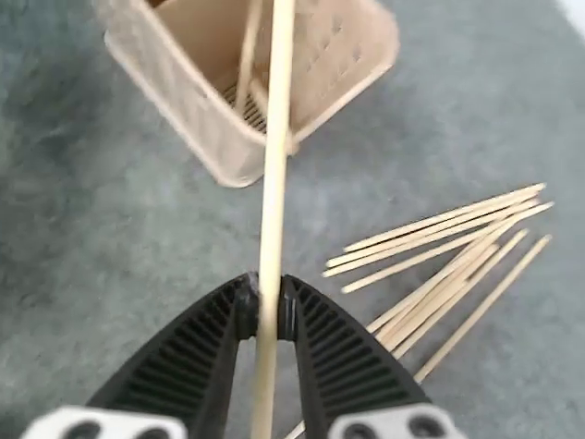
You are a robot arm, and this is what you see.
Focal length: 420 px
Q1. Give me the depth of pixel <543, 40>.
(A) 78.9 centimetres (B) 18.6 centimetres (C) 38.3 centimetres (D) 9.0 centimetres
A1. C

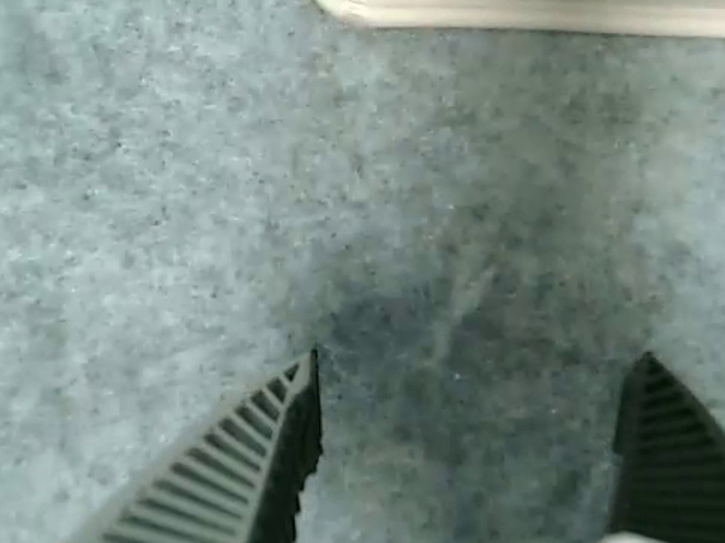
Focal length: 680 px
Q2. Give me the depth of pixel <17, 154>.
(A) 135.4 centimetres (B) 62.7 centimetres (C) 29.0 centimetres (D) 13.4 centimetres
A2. D

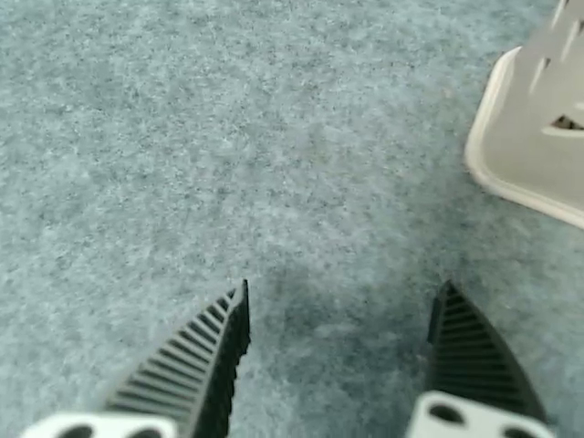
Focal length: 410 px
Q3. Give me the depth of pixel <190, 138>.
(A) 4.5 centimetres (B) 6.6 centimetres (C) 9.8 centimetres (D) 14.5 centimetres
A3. D

